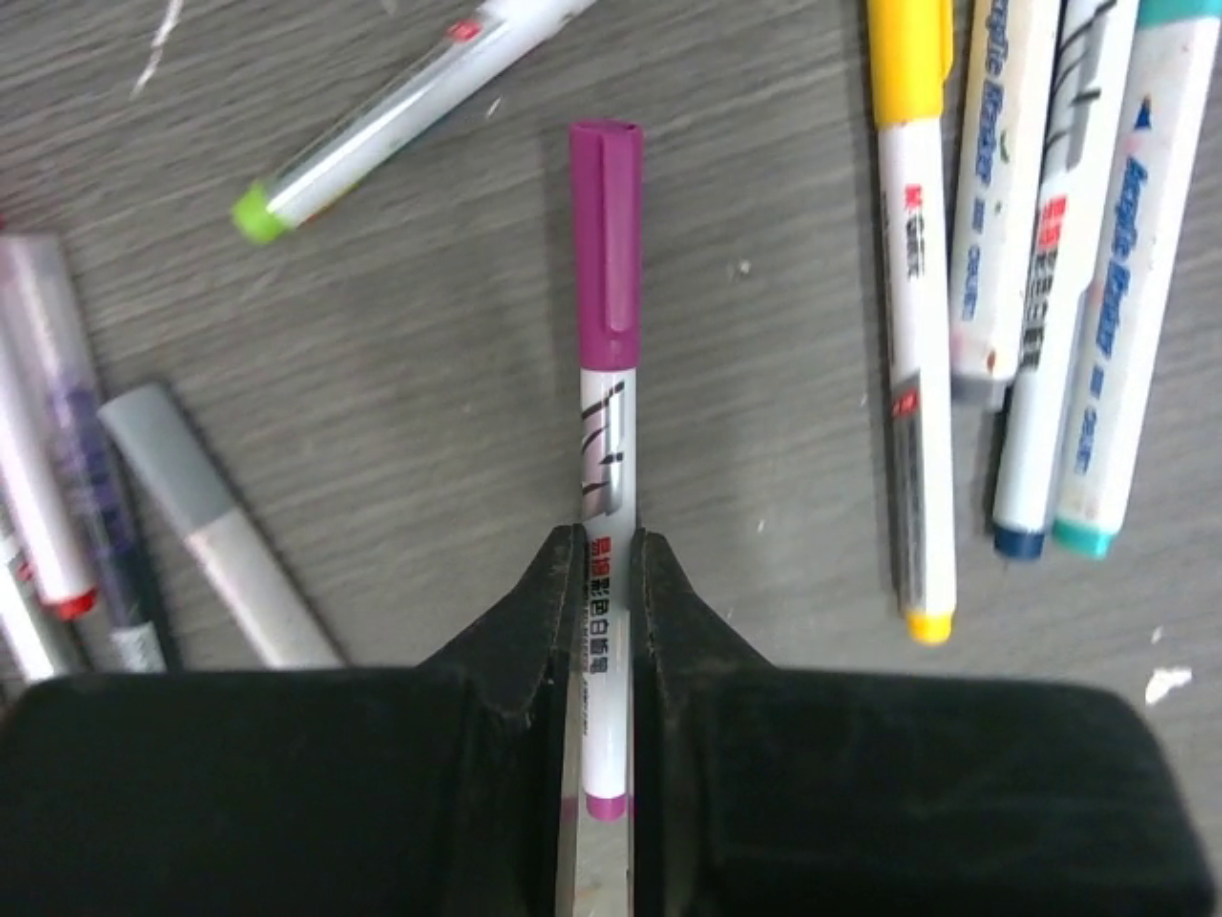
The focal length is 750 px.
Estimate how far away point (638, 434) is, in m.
0.152
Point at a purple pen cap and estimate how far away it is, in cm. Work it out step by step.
Position in the image: (604, 148)
Edges: (606, 121), (606, 369)
Size in the image = 369 - 121 = 248 px
Actual size ≈ 4.0 cm
Depth = focal length * actual size / size in the image = 750 * 4.0 / 248 = 12.1 cm
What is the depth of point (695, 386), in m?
0.148
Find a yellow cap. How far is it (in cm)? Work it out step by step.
Position in the image: (909, 29)
Edges: (871, 63), (951, 63)
Size in the image = 951 - 871 = 80 px
Actual size ≈ 1.3 cm
Depth = focal length * actual size / size in the image = 750 * 1.3 / 80 = 12.2 cm
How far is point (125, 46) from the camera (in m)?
0.135
